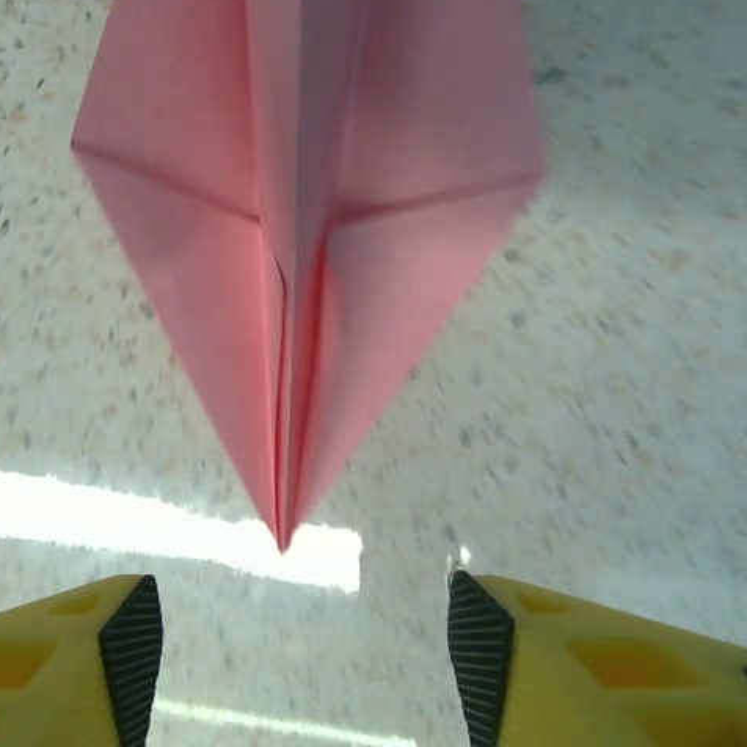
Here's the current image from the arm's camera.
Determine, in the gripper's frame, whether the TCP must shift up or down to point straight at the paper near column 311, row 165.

Move up.

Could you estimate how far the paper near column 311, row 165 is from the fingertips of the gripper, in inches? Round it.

It measures 4 in.

